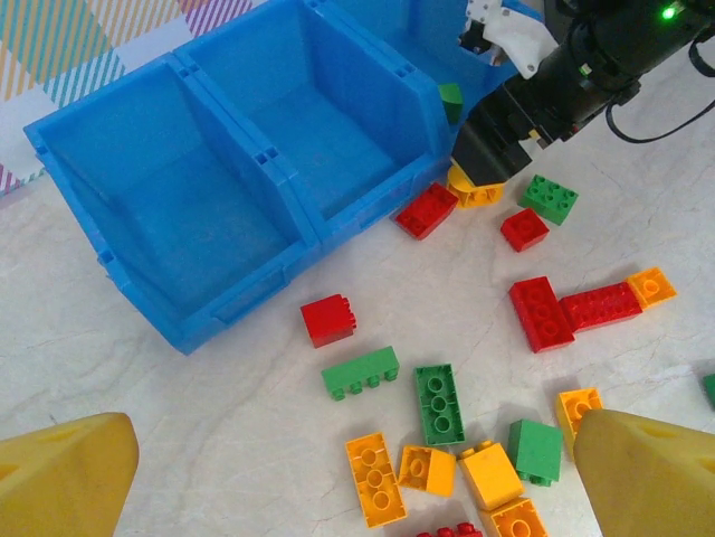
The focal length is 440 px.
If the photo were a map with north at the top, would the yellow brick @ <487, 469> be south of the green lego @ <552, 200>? yes
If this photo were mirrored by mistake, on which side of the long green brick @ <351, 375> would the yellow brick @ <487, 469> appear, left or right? left
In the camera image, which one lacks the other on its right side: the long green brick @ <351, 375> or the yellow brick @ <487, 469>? the yellow brick
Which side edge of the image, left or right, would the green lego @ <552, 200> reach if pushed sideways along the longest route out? left
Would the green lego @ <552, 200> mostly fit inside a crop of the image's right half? yes
